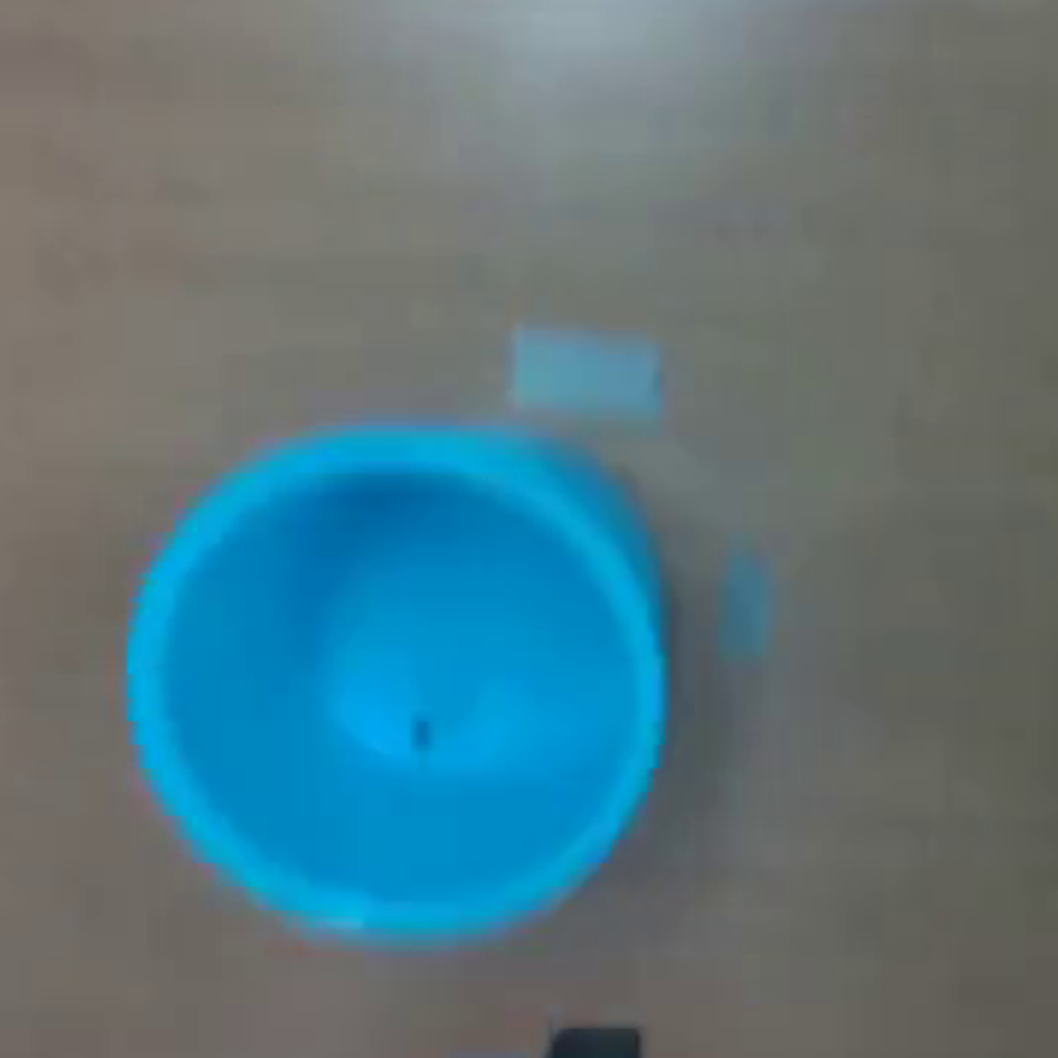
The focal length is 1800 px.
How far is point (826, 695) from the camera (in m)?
0.408
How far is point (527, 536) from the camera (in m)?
0.399
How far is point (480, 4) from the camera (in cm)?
38.6
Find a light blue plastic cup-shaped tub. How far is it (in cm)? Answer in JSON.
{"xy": [397, 657], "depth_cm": 40.5}
